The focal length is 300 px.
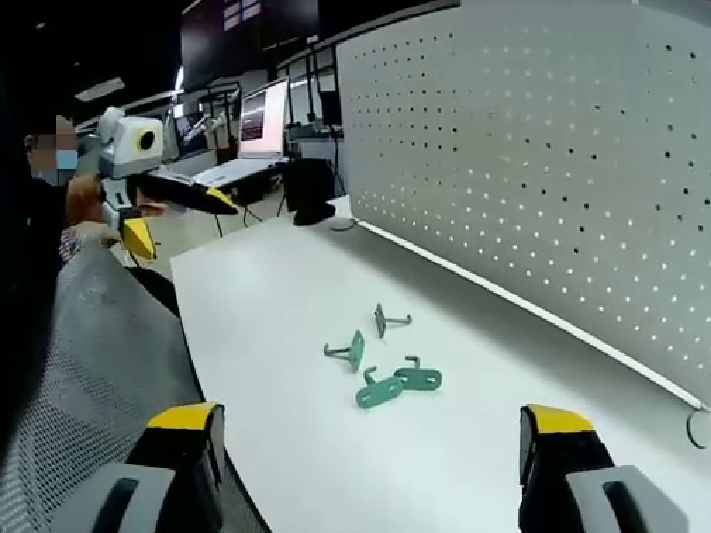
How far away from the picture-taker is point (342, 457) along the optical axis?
0.668 feet

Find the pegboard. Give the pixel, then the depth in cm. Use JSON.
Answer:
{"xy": [559, 165], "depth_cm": 23.9}

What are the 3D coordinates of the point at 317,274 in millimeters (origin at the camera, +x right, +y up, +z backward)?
(-58, -13, -456)

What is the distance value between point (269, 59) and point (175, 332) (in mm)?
689

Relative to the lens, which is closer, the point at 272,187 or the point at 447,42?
the point at 447,42

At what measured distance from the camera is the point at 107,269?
27.0cm

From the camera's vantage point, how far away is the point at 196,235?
2862mm

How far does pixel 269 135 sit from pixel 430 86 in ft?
1.97

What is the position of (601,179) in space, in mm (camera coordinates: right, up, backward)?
(235, 85, -204)

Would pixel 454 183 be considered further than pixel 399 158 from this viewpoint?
No

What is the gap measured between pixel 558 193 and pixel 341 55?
1.451 ft

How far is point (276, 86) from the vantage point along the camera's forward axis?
730 millimetres

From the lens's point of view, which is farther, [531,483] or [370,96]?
[370,96]

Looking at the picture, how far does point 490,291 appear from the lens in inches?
14.82

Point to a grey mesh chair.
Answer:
(93, 373)

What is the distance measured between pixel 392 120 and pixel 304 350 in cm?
35.4

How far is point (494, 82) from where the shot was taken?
258 mm

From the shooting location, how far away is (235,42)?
24.37 inches

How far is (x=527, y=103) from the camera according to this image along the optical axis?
23.9 centimetres
